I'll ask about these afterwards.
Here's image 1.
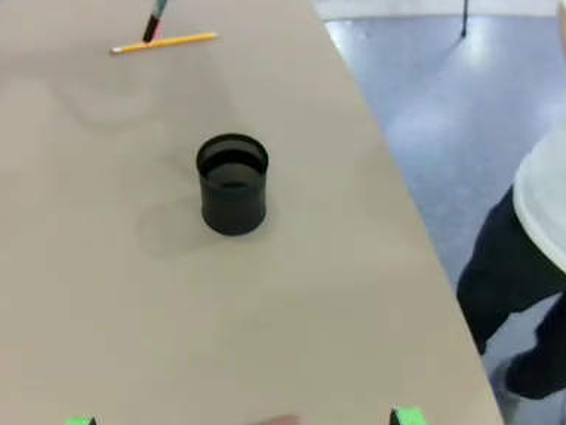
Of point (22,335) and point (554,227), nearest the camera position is point (22,335).
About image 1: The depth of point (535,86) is two hundred thirty-three centimetres.
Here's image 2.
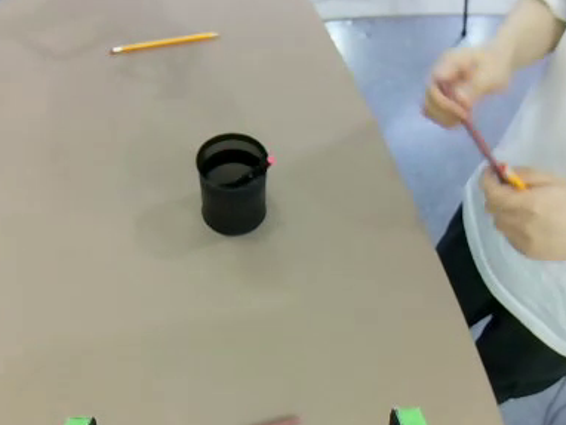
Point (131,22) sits eighty-nine centimetres from the camera.
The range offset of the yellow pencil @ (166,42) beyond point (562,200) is thirty-nine centimetres.
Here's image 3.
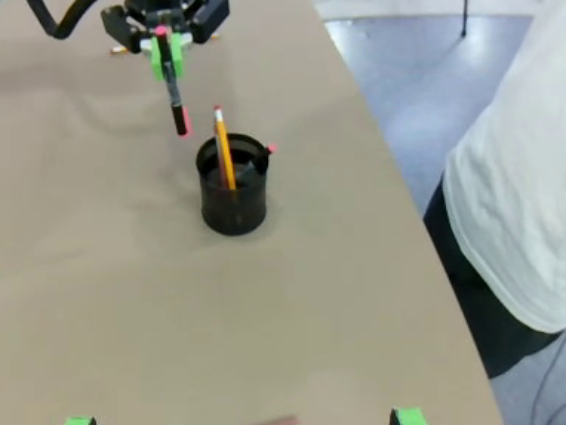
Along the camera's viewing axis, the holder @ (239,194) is sixty centimetres out.
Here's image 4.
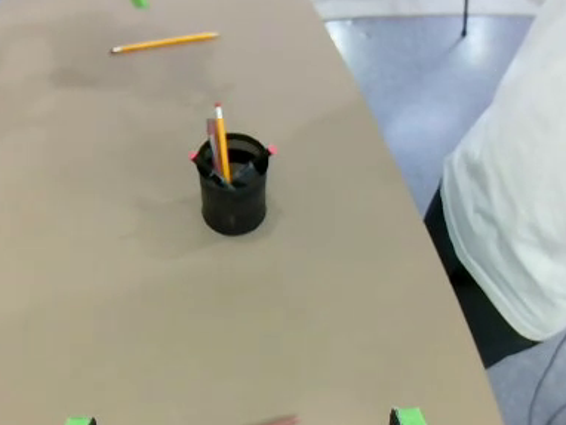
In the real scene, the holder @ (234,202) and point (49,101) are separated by thirty-nine centimetres, point to point.
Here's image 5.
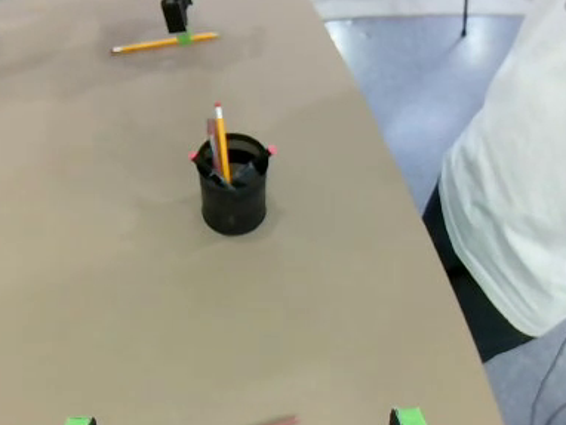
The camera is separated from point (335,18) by two hundred forty-three centimetres.
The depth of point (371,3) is two hundred fifty-two centimetres.
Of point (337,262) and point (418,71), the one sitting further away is point (418,71).
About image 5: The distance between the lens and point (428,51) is two hundred thirty-eight centimetres.
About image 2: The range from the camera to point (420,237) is sixty-eight centimetres.
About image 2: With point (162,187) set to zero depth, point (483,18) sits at one hundred eighty-seven centimetres.
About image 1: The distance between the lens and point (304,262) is sixty-five centimetres.
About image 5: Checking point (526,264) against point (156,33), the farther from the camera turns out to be point (156,33).
